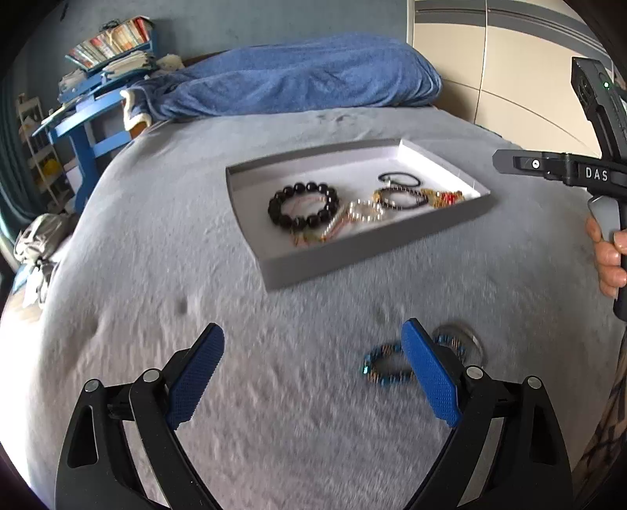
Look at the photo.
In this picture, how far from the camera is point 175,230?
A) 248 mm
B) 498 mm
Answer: A
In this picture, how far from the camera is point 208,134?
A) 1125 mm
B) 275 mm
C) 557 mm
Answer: C
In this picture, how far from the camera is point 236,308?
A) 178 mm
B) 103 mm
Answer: A
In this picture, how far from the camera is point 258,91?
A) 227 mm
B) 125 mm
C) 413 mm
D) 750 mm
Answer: D
